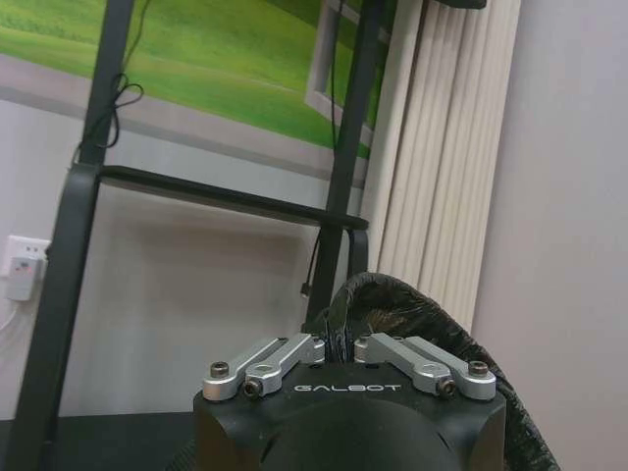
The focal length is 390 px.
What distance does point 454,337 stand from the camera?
1.022ft

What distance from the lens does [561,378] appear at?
880 millimetres

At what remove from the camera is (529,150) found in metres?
1.037

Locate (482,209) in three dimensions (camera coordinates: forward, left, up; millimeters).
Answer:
(1070, -463, 89)

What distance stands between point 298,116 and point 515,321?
0.771 meters

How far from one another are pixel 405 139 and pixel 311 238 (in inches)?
13.67

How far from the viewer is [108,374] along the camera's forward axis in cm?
85.6

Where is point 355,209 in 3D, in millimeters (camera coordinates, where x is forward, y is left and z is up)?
(1066, -111, 88)

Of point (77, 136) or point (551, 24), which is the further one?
point (551, 24)

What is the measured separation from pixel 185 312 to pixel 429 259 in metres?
0.622

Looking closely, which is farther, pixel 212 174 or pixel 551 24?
pixel 551 24

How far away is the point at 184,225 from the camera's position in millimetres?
898

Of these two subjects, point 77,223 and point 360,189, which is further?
point 360,189

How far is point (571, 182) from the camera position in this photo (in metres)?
0.925

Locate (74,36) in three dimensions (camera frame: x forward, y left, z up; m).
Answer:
(0.781, 0.490, 0.417)

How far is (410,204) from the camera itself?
0.969 m

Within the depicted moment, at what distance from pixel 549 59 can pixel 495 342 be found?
0.773 m

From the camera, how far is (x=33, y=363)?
0.538 m

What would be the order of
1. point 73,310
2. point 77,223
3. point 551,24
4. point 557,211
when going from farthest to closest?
point 551,24, point 557,211, point 73,310, point 77,223

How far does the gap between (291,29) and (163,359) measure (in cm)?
86.1

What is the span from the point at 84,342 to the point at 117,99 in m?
0.514

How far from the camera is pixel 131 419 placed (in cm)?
82.3

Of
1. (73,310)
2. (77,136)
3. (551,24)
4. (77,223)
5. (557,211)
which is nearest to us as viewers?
(77,223)
